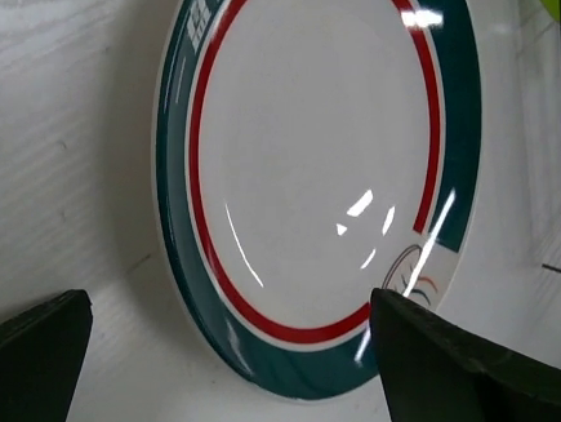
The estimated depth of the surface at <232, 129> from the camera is 17.0 centimetres.
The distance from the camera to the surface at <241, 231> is 17.9 centimetres.
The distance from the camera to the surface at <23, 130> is 12.9 centimetres.
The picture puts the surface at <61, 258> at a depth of 13.9 centimetres.
